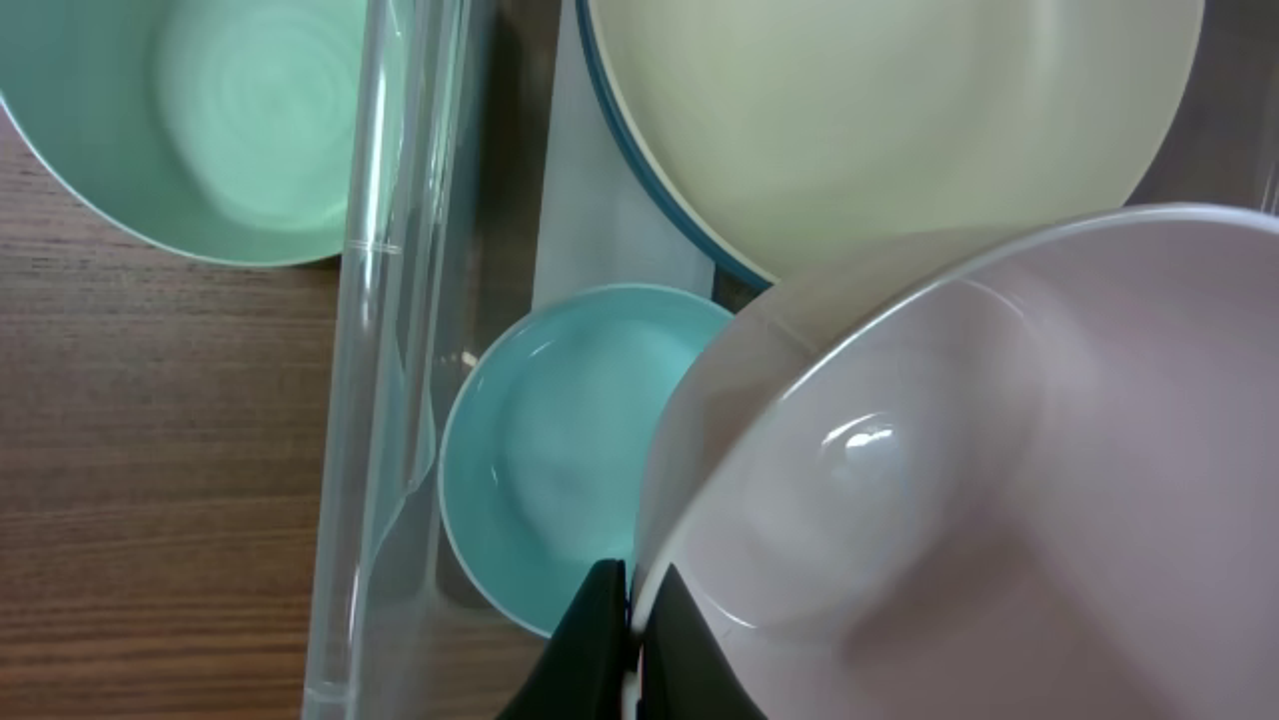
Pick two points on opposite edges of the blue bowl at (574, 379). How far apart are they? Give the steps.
Real span ≈ 11.7 cm
Edge pixels: (494, 602), (623, 286)
Span in pixels = √((623 - 494)² + (602 - 286)²) = 341 px
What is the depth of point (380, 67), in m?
0.225
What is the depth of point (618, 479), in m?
0.256
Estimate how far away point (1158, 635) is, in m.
0.124
